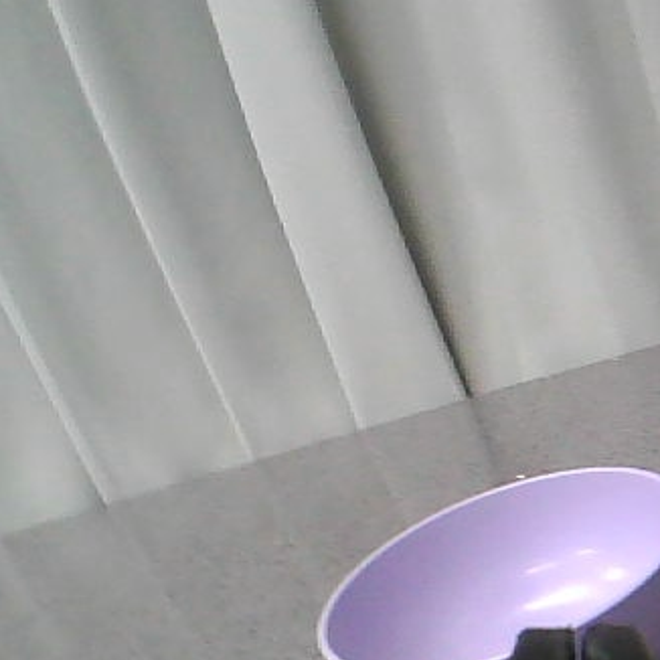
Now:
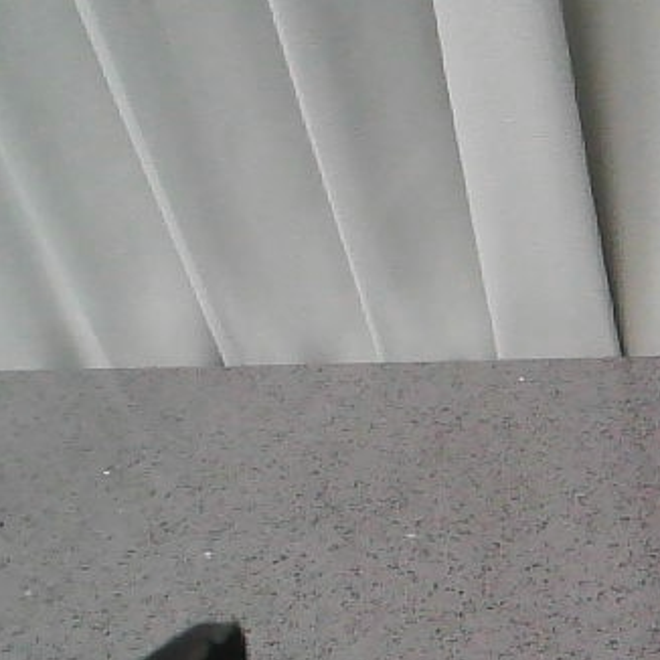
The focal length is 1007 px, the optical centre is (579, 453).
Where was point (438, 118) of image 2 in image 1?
[266, 219]
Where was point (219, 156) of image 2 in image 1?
[78, 296]
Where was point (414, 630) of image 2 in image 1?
[280, 588]
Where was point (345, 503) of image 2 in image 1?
[216, 543]
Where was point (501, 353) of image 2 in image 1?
[360, 422]
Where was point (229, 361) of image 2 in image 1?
[108, 496]
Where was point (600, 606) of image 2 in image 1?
hidden
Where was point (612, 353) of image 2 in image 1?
[460, 396]
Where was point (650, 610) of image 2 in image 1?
hidden
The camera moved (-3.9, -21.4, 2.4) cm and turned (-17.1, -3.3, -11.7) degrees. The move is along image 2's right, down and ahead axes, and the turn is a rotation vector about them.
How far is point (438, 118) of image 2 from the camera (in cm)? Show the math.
In image 1: (266, 219)
Lens distortion: small
Corrected for the turn = (266, 219) rotated by (17.1, 3.3, 11.7) degrees = (384, -187)
Shift in y = -187 - 118 = -305 px
Pixels from centre = -187 - 453 = -640 px
Depth = (focal length · move down - pixels from centre · move ahead) / shift = (1007 · (-21.4) - (-640) · 2.4) / (-305) = (-21549.8 - (-1536)) / (-305) = -20013.8 / (-305) = 65.6 cm
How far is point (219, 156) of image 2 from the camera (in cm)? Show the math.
In image 1: (78, 296)
Lens distortion: small
Corrected for the turn = (78, 296) rotated by (17.1, 3.3, 11.7) degrees = (174, -132)
Shift in y = -132 - 156 = -288 px
Pixels from centre = -132 - 453 = -585 px
Depth = (focal length · move down - pixels from centre · move ahead) / shift = (1007 · (-21.4) - (-585) · 2.4) / (-288) = (-21549.8 - (-1404)) / (-288) = -20145.8 / (-288) = 70.0 cm
